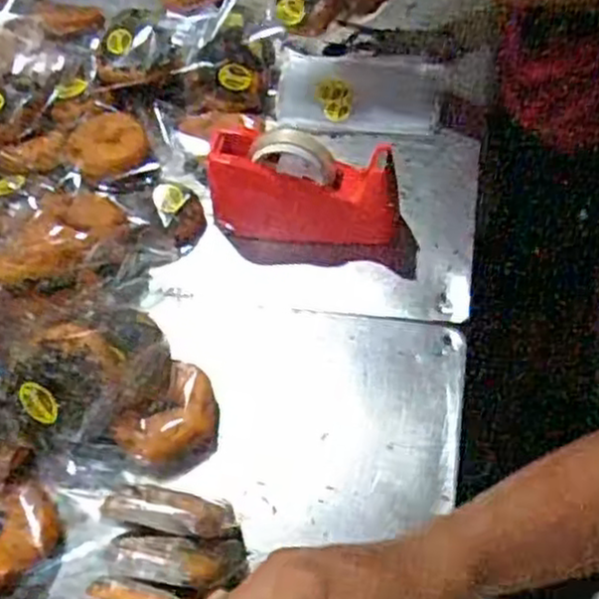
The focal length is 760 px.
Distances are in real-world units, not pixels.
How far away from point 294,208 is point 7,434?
1.160ft

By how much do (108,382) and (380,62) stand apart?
1.832ft

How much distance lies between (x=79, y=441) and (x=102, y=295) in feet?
0.448

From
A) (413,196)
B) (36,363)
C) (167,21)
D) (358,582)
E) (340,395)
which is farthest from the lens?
(167,21)

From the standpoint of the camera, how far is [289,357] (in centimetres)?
76.3

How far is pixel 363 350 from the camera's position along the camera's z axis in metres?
0.755

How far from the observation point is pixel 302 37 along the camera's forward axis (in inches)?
38.16

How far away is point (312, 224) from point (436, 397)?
226 mm

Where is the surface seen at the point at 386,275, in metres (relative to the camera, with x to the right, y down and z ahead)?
(0.093, -0.025, 0.804)

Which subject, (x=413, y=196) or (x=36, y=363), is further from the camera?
(x=413, y=196)

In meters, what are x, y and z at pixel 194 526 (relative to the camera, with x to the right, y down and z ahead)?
(-0.079, 0.171, 0.573)

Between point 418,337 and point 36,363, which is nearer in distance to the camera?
point 36,363

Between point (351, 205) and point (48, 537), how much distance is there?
1.398 feet

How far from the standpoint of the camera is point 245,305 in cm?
81.0

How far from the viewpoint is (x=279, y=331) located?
2.593 feet

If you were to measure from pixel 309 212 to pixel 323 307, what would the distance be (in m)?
0.101

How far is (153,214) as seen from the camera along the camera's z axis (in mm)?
840

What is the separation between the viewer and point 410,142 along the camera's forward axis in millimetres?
901

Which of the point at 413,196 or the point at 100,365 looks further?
the point at 413,196

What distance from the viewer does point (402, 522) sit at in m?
0.662

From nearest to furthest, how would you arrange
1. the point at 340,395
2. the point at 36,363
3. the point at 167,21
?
the point at 36,363
the point at 340,395
the point at 167,21

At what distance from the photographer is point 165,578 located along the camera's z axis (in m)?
0.557

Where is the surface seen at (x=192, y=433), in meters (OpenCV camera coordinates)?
(-0.097, 0.121, 0.690)
